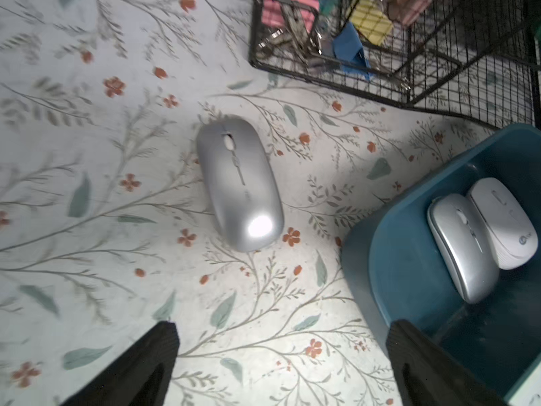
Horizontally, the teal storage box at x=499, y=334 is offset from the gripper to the right.
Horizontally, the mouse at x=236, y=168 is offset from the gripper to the left.
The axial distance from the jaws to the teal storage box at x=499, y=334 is 2.9 in.
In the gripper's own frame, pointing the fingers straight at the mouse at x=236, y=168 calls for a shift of 1.4 in left and 1.1 in up.
